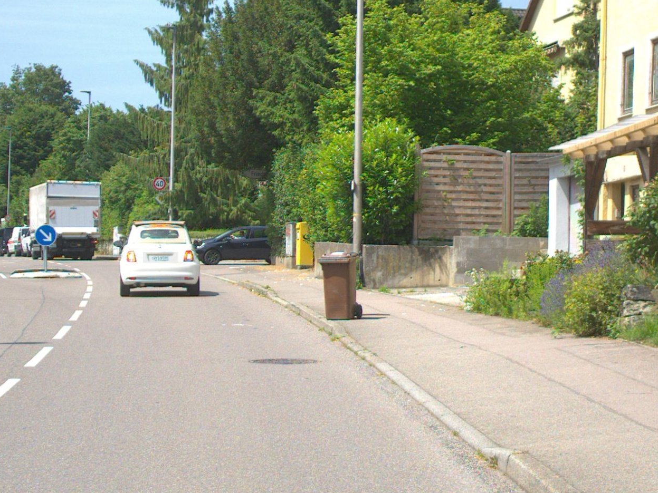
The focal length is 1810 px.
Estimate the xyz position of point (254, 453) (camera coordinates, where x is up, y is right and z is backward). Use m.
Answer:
(-1.34, -0.48, -11.79)

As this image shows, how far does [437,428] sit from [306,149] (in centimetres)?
3764

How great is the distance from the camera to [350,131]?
141 ft

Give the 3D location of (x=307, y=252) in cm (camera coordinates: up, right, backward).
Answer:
(-18, -61, -5176)

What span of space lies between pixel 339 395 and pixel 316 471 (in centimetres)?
466

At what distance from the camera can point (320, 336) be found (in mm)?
23507

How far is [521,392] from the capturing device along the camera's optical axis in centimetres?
1487

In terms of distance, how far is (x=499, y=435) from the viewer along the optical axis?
1238 centimetres

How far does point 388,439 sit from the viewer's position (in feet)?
41.3

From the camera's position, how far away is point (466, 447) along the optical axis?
1218 cm

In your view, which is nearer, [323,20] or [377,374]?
[377,374]

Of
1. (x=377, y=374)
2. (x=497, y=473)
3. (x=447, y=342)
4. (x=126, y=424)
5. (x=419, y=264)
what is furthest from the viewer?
(x=419, y=264)

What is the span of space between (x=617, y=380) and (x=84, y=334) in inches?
407

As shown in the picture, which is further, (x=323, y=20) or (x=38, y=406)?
(x=323, y=20)

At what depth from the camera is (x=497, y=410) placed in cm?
1392

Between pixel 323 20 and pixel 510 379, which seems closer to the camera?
pixel 510 379

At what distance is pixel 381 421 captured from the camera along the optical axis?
13751 mm

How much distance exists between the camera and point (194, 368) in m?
18.5

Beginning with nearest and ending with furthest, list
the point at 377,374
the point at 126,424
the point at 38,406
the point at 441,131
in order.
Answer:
the point at 126,424 → the point at 38,406 → the point at 377,374 → the point at 441,131

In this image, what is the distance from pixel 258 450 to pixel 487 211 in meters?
25.4

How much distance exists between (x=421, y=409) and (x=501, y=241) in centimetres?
2220

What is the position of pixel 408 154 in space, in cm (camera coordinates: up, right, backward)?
(186, 161, -3670)

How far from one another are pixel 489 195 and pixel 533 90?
508 cm
